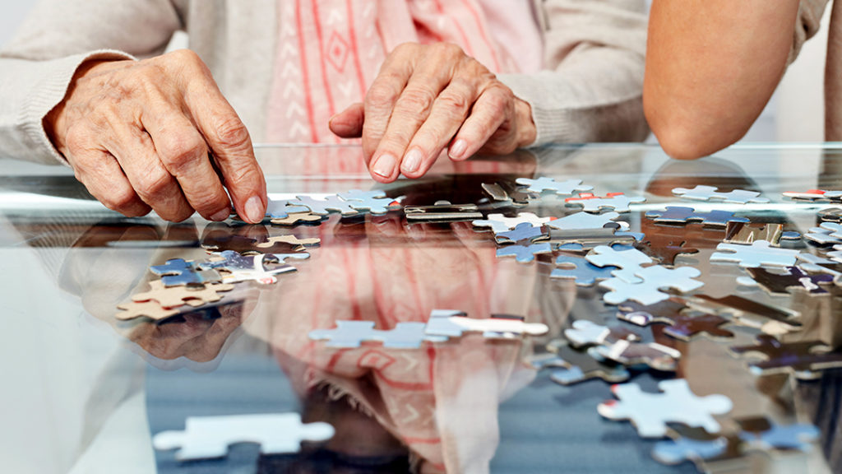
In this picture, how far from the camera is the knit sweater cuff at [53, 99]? About 56.6 cm from the camera.
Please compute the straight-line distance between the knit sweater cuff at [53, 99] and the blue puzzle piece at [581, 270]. About 32.1 cm, straight-line.
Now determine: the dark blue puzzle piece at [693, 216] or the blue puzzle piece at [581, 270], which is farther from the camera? That would be the dark blue puzzle piece.
